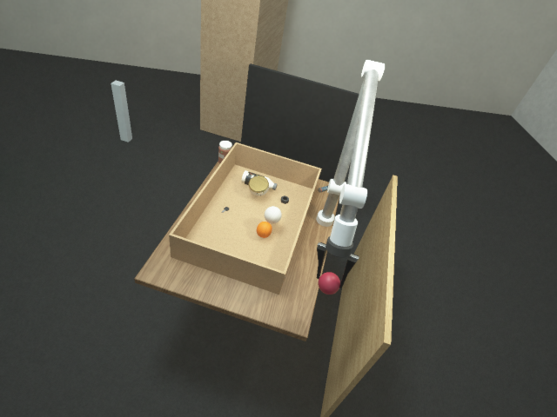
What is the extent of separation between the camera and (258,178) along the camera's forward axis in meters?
1.487

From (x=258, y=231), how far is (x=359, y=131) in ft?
1.767

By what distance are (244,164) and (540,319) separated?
194.9 cm

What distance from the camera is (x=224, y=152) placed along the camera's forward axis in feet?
5.205

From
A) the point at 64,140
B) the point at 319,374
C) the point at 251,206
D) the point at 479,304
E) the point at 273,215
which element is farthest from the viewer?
the point at 64,140

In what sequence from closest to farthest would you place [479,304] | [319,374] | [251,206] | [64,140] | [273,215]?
[273,215] < [251,206] < [319,374] < [479,304] < [64,140]

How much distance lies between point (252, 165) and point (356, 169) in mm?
757

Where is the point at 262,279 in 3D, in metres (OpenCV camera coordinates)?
(-0.053, 0.234, 1.167)

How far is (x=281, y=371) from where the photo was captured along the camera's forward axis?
5.313 ft

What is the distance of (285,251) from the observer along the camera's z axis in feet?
4.372

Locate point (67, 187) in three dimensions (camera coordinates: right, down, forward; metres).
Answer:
(-1.321, -0.133, 2.213)

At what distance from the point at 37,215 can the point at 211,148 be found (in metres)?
1.222

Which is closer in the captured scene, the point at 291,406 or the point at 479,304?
the point at 291,406

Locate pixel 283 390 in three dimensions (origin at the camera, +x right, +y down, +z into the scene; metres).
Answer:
(0.021, 0.805, 1.562)

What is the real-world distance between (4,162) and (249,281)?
6.744 feet

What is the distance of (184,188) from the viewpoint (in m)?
2.373

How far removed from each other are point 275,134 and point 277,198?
0.526 meters

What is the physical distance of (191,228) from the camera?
4.389 ft

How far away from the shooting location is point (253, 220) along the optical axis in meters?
1.422

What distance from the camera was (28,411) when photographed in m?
1.358

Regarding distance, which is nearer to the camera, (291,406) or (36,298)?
(291,406)

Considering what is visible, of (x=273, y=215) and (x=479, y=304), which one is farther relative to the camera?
(x=479, y=304)

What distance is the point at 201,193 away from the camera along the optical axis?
1.316m
